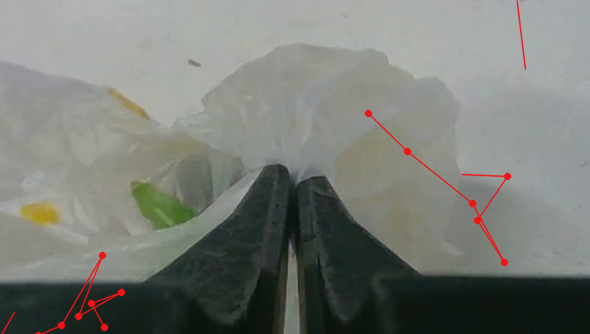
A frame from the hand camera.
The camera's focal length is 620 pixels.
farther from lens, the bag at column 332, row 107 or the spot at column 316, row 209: the bag at column 332, row 107
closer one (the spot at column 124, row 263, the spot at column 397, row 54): the spot at column 124, row 263
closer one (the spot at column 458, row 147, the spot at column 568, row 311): the spot at column 568, row 311
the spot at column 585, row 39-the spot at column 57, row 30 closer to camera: the spot at column 585, row 39
